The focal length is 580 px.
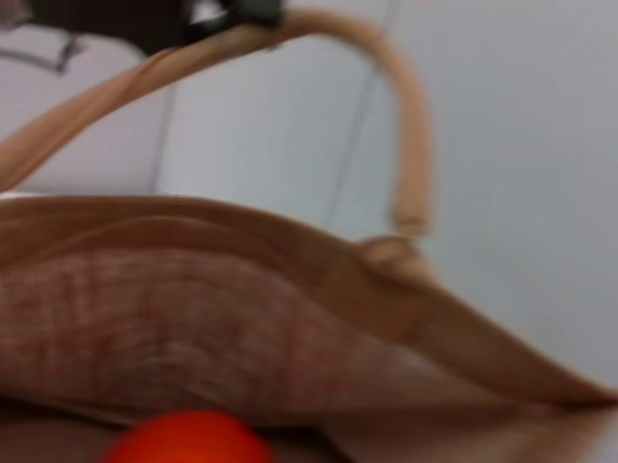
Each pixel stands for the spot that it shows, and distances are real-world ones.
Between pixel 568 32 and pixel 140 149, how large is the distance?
2.065 feet

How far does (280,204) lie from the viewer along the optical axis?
0.63 m

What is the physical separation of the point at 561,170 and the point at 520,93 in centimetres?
6.6

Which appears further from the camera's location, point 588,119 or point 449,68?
point 449,68

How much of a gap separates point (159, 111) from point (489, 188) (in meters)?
0.57

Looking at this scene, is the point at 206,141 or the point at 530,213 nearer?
the point at 530,213

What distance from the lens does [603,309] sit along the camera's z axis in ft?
1.20

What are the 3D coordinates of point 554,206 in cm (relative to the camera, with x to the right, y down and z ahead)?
(15.7, -1.7, 38.6)

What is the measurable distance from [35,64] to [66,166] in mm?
135

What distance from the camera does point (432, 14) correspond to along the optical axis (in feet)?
1.61

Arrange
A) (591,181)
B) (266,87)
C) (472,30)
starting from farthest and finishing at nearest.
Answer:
(266,87) > (472,30) > (591,181)

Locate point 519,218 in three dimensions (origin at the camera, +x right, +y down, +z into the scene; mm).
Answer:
(140, -10, 405)

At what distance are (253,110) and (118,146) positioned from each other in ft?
0.83

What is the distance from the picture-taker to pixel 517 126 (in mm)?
412

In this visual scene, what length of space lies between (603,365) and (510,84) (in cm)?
20.1

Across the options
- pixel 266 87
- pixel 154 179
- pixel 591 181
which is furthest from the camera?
pixel 154 179

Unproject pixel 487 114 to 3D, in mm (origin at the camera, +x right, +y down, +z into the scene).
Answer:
(128, -88, 437)

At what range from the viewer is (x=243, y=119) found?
702 mm

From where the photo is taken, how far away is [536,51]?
1.325 ft

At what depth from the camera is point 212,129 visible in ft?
2.48

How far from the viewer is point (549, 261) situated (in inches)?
15.33

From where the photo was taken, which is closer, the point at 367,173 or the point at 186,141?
the point at 367,173

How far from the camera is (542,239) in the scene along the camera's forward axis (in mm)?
392
